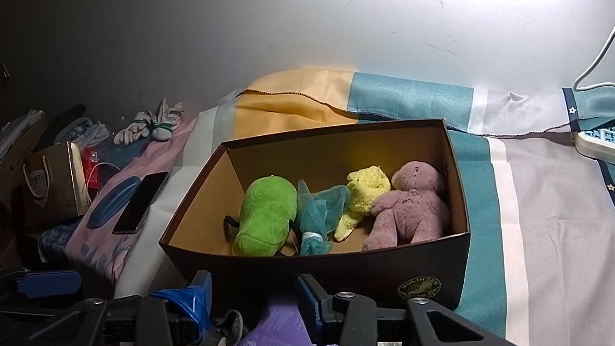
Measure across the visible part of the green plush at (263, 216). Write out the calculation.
Real size ~ 6.5 cm
Edges: (240, 212), (289, 222)
Size in the image = sqrt((289 - 240)**2 + (222 - 212)**2) = 50 px
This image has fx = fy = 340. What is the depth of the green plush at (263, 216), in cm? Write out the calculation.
Depth = focal length * real size / size in the image = 340 * 6.5 / 50 = 44.2 cm
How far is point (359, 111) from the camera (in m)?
0.598
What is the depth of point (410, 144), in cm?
41.4
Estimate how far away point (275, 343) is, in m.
0.280
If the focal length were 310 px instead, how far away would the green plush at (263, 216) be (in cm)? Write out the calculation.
Depth = focal length * real size / size in the image = 310 * 6.5 / 50 = 40.3 cm
